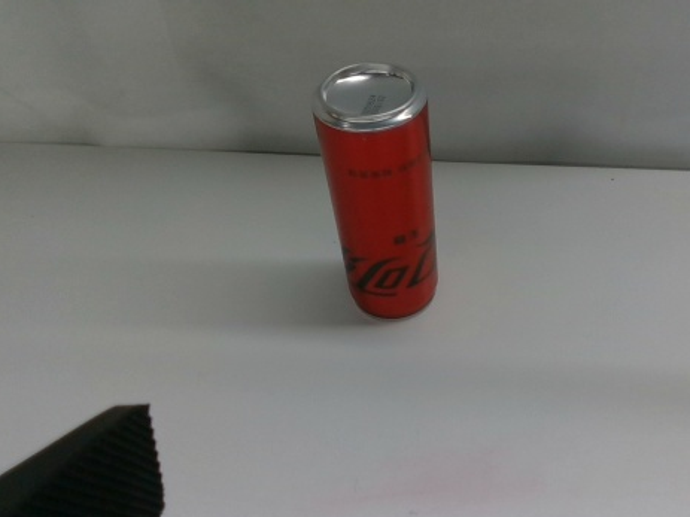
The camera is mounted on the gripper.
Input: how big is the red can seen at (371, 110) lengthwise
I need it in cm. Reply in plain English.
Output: From one end to the other, the red can seen at (371, 110) is roughly 15.3 cm.
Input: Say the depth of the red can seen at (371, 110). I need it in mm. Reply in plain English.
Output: The red can seen at (371, 110) appears at a camera distance of 322 mm.
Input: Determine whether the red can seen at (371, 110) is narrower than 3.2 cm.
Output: no
